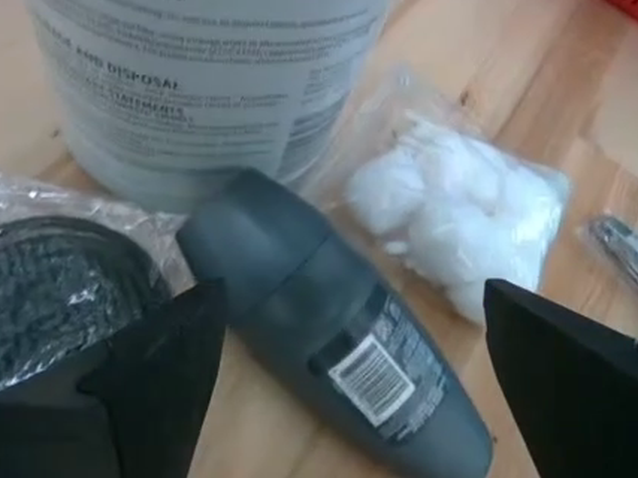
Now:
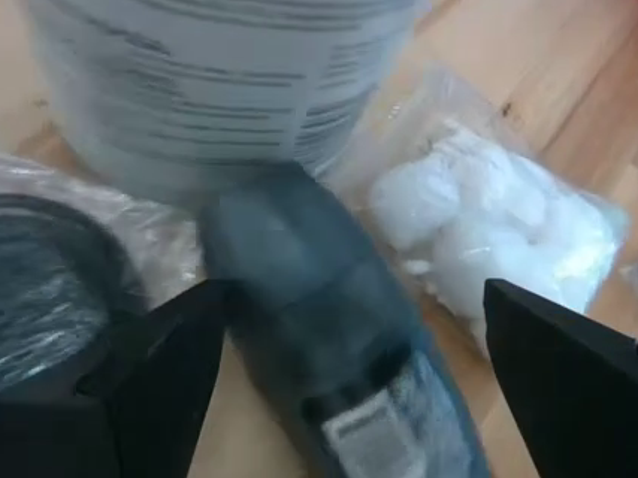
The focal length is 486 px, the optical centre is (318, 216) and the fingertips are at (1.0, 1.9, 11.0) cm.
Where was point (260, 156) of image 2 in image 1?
[254, 163]
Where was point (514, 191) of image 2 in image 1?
[471, 173]
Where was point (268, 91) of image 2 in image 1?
[258, 111]
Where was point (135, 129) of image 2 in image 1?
[148, 149]
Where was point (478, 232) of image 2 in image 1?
[443, 211]
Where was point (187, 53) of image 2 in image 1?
[191, 87]
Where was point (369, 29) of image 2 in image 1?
[338, 54]
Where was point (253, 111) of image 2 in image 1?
[247, 127]
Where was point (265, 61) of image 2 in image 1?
[256, 88]
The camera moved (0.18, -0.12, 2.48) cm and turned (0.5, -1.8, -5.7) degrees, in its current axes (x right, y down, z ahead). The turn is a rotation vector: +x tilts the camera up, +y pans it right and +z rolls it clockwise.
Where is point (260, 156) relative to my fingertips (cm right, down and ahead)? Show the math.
In image 1: (254, 163)
Lens distortion: small
With the camera's turn undone = (254, 163) rotated by (-0.5, 1.8, 5.7) degrees = (275, 162)
Disparity in x = 275 - 260 = 15 px
Pixels from centre = 275 - 318 = -43 px
Depth = (focal length * move right - pixels from centre * move ahead) / disparity = (486 * 0.18 - (-43) * 2.48) / 15 = (87.48 - (-106.64)) / 15 = 194.12 / 15 = 12.9 cm
Right of the camera = (x - centre x) * depth / focal length = (260 - 318) * 12.9 / 486 = -1.5 cm
Down from the camera = (y - centre y) * depth / focal length = (156 - 216) * 12.9 / 486 = -1.6 cm
From the fingertips = (right, down, depth) - fingertips = (-1.5, -1.6, 12.9) - (1.0, 1.9, 11.0) = (-2.5, -3.5, 1.9) cm
Would the fingertips close on that exact spot? no
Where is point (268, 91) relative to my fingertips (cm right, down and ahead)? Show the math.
In image 1: (258, 111)
Lens distortion: small
With the camera's turn undone = (258, 111) rotated by (-0.5, 1.8, 5.7) degrees = (284, 111)
Disparity in y = 111 - 91 = 20 px
Pixels from centre = 111 - 216 = -105 px
Depth = (focal length * move down - pixels from centre * move ahead) / disparity = (486 * (-0.12) - (-105) * 2.48) / 20 = (-58.32 - (-260.4)) / 20 = 202.08 / 20 = 10.1 cm
Right of the camera = (x - centre x) * depth / focal length = (268 - 318) * 10.1 / 486 = -1.0 cm
Down from the camera = (y - centre y) * depth / focal length = (91 - 216) * 10.1 / 486 = -2.6 cm
From the fingertips = (right, down, depth) - fingertips = (-1.0, -2.6, 10.1) - (1.0, 1.9, 11.0) = (-2.0, -4.5, -0.9) cm
Would the fingertips close on that exact spot? no
